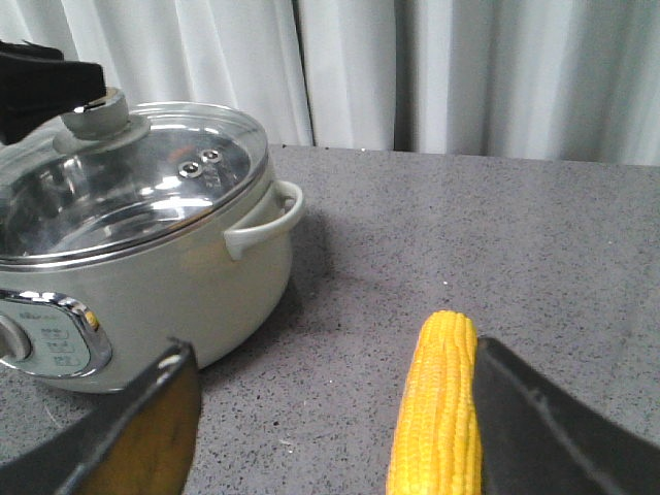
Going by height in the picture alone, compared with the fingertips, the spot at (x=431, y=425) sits lower.
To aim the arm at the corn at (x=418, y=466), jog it 1.8 inches to the right and 5.4 inches down.
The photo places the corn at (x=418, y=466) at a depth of 10.6 inches.
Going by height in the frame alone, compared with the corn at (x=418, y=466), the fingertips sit higher.
